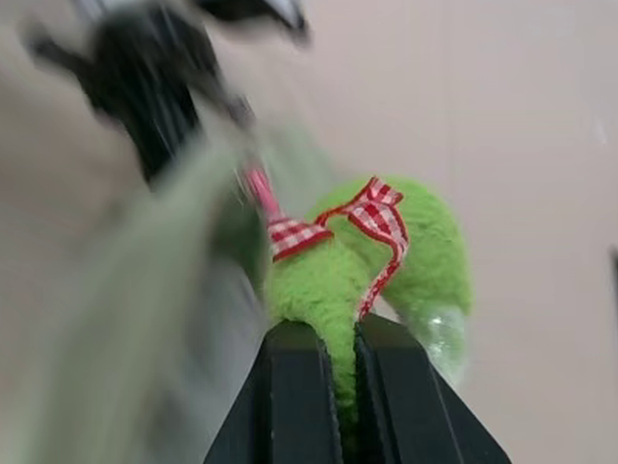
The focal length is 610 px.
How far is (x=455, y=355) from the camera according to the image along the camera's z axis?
125 mm

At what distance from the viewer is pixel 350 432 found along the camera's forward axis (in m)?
0.079

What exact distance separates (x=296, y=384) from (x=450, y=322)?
0.061 metres

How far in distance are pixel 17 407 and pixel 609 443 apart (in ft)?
1.222

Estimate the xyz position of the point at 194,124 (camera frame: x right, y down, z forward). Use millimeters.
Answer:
(-58, -55, 309)

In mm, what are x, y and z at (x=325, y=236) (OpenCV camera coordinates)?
(3, 1, 106)

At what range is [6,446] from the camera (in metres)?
0.261

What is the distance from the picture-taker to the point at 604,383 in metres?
0.441

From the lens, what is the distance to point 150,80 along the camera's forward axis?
0.299 metres

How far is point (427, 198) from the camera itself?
124 millimetres

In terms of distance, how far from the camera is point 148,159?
0.302 m

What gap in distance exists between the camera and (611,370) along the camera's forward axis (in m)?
0.449

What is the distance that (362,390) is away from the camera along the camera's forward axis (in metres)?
0.076

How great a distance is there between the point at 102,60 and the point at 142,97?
28mm

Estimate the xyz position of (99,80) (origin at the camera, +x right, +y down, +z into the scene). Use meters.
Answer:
(-0.106, -0.076, 0.305)
